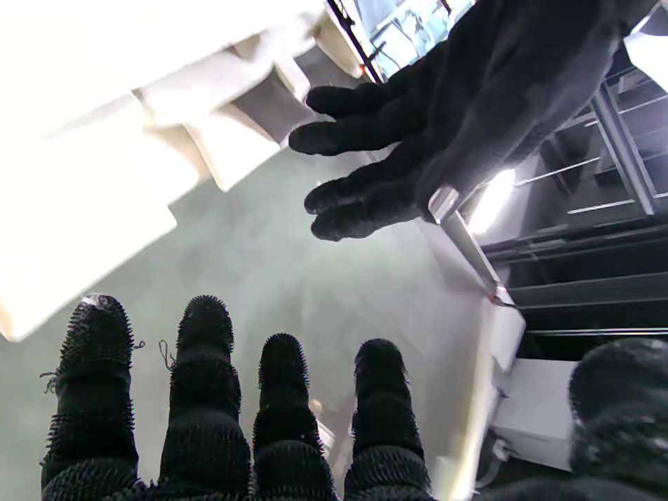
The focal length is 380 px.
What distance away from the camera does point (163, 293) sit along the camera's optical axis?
2.005 feet

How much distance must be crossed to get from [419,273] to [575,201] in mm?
3404

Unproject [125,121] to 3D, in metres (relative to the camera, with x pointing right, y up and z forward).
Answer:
(-0.347, 0.215, 0.594)

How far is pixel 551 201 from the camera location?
407.4cm

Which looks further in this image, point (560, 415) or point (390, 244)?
point (560, 415)

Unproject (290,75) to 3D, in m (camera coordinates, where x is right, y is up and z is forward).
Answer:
(-0.118, 0.462, 1.002)

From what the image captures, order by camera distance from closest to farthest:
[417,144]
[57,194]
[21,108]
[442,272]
1. [417,144]
2. [21,108]
3. [57,194]
4. [442,272]

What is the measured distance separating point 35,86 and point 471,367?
1.233m

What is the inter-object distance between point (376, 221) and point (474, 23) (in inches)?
4.47

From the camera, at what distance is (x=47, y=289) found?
0.479m

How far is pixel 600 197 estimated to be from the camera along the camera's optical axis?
3725 millimetres

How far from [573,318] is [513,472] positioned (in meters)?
1.128

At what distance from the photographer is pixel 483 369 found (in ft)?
4.131

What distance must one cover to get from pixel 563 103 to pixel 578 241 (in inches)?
147.61

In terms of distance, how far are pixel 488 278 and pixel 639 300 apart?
1522 mm

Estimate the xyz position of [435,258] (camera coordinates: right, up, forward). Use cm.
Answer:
(32.6, -2.7, 130.3)

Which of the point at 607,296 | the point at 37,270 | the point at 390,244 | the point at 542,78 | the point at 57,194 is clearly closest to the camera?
the point at 542,78

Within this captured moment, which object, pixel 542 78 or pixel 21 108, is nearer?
pixel 542 78

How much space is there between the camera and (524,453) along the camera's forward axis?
7.479ft

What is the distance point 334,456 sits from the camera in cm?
71.7

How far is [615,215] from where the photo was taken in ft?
11.379

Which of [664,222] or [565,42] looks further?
[664,222]

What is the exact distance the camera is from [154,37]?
1.296 feet
